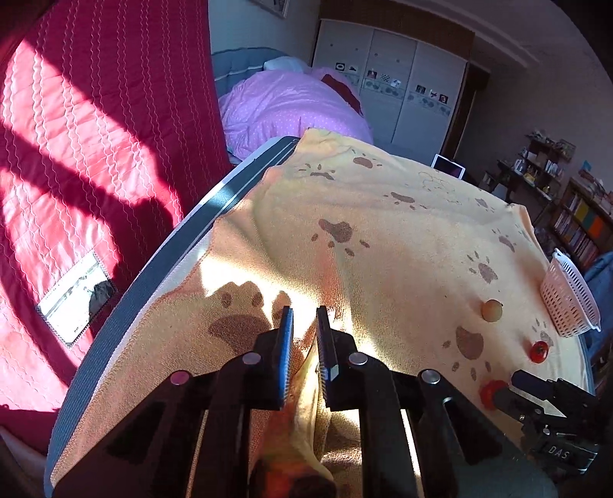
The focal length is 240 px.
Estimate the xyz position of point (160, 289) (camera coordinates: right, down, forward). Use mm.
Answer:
(-127, 33, 179)

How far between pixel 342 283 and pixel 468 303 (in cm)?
15.8

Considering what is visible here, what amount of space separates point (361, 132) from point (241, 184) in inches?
36.98

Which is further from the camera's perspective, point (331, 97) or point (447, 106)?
point (447, 106)

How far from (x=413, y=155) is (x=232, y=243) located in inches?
153.01

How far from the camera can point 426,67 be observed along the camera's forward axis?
92.84 inches

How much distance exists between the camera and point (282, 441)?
0.096m

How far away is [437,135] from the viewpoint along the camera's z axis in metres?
2.979

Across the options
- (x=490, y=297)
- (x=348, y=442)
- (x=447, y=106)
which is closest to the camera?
(x=348, y=442)

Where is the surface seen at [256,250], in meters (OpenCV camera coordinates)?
(-0.047, -0.003, 0.226)

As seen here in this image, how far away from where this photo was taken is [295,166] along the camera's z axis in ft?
1.254

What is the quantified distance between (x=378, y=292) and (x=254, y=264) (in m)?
0.120

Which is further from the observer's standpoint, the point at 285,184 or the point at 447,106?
the point at 447,106

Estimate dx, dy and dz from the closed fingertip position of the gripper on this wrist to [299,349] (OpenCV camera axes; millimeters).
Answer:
(-3, 35, 30)

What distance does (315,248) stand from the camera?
24.7 centimetres

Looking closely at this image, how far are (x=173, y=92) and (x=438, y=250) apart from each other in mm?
940

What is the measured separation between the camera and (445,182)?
46.9 cm

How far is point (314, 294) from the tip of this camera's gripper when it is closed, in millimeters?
74

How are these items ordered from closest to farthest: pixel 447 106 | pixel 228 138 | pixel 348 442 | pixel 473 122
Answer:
pixel 348 442
pixel 228 138
pixel 447 106
pixel 473 122

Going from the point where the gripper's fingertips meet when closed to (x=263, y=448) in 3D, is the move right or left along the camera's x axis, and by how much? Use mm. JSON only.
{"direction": "left", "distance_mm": 23}

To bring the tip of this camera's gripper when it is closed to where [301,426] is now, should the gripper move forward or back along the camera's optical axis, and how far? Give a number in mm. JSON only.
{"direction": "back", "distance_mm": 27}

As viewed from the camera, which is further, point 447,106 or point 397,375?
point 447,106

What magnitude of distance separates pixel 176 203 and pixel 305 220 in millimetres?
690

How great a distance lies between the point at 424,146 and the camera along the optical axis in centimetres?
315.9

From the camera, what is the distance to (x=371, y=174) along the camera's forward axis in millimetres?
415

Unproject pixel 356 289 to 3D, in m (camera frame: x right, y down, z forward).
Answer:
(0.048, 0.034, 0.215)

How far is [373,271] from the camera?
0.236 m
